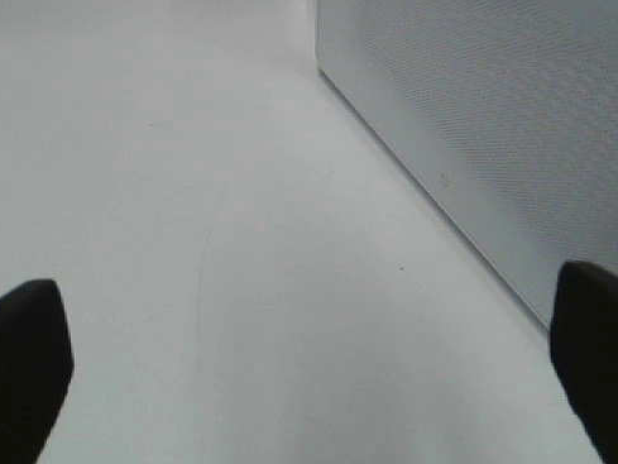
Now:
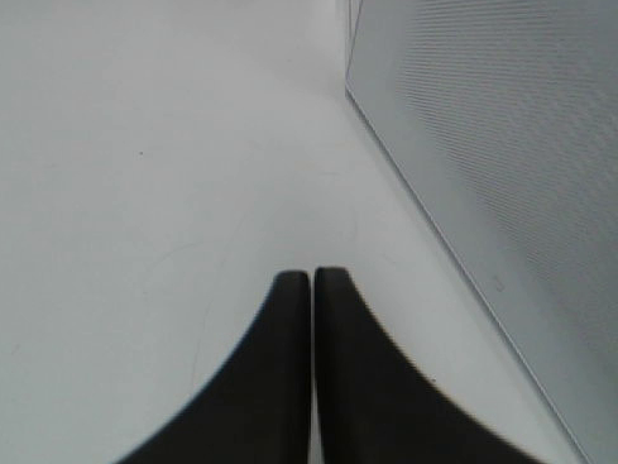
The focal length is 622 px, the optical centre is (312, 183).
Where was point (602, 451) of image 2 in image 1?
[540, 299]
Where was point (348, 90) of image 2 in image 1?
[319, 68]
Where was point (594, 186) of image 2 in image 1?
[488, 54]
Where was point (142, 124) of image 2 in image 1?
[150, 105]
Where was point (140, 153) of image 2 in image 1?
[150, 125]
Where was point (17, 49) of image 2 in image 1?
[46, 60]
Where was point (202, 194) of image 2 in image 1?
[202, 150]
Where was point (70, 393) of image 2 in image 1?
[98, 293]
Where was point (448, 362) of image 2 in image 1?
[412, 256]
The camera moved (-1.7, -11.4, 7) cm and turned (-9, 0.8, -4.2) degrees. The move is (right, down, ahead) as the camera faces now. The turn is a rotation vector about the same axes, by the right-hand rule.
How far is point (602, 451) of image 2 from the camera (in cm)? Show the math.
Same point in image 1: (540, 299)
Lens distortion: small
Corrected for the turn = (540, 299) rotated by (9, -0.8, 4.2) degrees = (521, 215)
Parallax in y = 215 - 451 = -236 px
Pixels from centre = 215 - 183 = 32 px
Depth = (focal length · move down - pixels from centre · move ahead) / parallax = (622 · (-11.4) - 32 · 7) / (-236) = (-7090.8 - 224) / (-236) = -7314.8 / (-236) = 31.0 cm
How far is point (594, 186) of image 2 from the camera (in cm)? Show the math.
Same point in image 1: (488, 54)
Lens distortion: small
Corrected for the turn = (488, 54) rotated by (9, -0.8, 4.2) degrees = (499, -38)
Parallax in y = -38 - 186 = -224 px
Pixels from centre = -38 - 183 = -221 px
Depth = (focal length · move down - pixels from centre · move ahead) / parallax = (622 · (-11.4) - (-221) · 7) / (-224) = (-7090.8 - (-1547)) / (-224) = -5543.8 / (-224) = 24.7 cm
